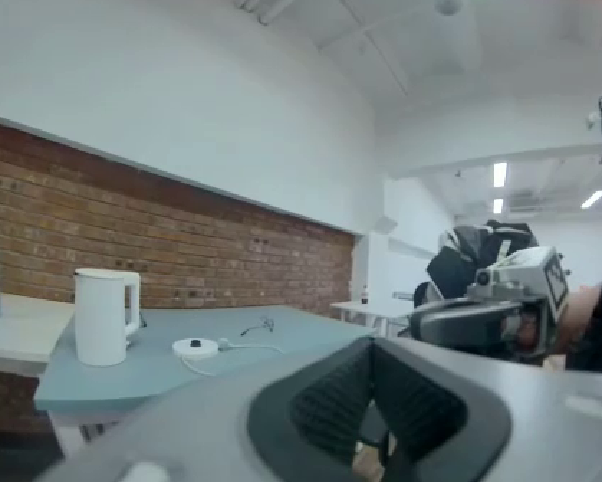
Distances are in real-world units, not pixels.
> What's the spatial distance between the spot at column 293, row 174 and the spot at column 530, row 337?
156 cm
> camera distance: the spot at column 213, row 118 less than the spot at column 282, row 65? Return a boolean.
true
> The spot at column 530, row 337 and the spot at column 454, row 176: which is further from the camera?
the spot at column 454, row 176
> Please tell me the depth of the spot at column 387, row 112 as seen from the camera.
222 cm
